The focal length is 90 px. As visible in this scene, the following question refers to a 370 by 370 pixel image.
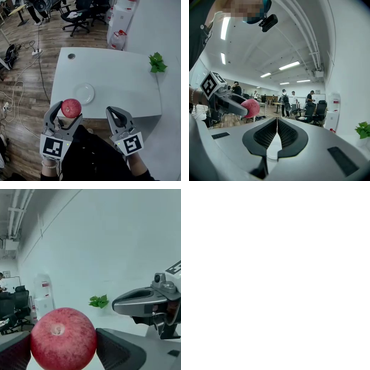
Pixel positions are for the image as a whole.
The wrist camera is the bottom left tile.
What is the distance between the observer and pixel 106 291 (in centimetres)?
87.5

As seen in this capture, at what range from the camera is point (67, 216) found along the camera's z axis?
111.8cm

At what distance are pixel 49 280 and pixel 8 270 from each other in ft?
14.413

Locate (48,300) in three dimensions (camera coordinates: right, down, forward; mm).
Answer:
(-758, 397, 1515)

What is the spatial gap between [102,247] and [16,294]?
2508 mm

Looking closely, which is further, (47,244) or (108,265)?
(47,244)

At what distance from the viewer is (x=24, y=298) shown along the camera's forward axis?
6.503 ft

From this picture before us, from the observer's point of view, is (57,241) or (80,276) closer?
(80,276)

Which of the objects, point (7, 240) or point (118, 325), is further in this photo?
point (7, 240)

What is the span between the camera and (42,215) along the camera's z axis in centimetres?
161.0

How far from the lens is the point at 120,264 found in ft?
2.550

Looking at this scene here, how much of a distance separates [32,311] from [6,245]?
2.870 meters

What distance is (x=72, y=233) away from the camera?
109.4 cm

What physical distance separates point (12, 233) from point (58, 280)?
2550 millimetres

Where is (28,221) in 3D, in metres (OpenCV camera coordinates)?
(-1.879, -2.033, 2.288)

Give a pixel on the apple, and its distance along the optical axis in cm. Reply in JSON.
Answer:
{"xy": [64, 343], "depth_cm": 6.3}

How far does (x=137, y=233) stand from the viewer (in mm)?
661

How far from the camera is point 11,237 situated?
215.6cm
